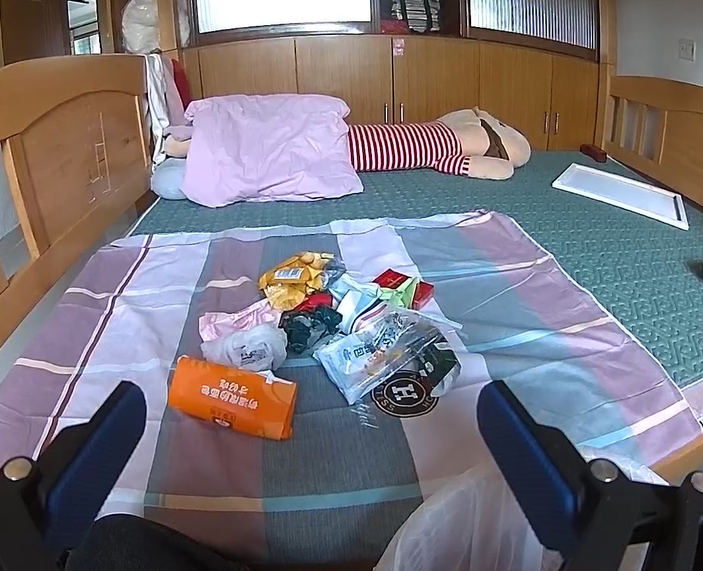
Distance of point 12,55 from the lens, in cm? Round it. Roughly 140cm.
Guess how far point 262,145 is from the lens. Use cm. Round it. Roughly 106cm.
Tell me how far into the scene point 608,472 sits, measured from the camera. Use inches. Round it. Roughly 3in.
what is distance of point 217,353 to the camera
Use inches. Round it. Roughly 17in.
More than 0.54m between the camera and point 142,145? Yes.
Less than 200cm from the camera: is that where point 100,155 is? Yes.
